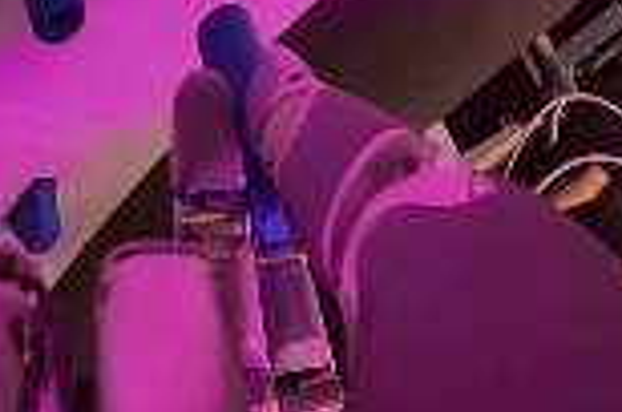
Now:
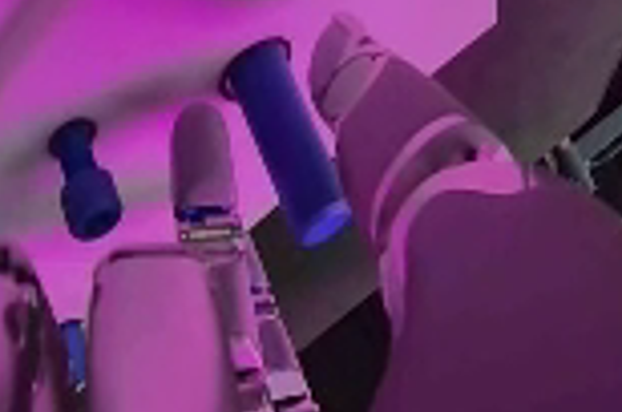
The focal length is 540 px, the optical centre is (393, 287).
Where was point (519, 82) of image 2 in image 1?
out of view
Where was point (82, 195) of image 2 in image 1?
out of view
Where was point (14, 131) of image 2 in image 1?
out of view
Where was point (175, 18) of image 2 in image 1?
out of view
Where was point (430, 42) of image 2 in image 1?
out of view
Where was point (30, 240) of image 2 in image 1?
out of view
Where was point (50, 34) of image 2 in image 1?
out of view
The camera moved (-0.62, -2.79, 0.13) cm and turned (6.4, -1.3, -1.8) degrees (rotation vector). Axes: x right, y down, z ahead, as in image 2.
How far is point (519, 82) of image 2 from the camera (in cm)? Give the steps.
Same point in image 1: out of view, so can't triangulate
Depth by eye ≈ 34.1 cm
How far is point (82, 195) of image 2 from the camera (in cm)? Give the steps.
Same point in image 1: out of view, so can't triangulate
Depth by eye ≈ 10.6 cm
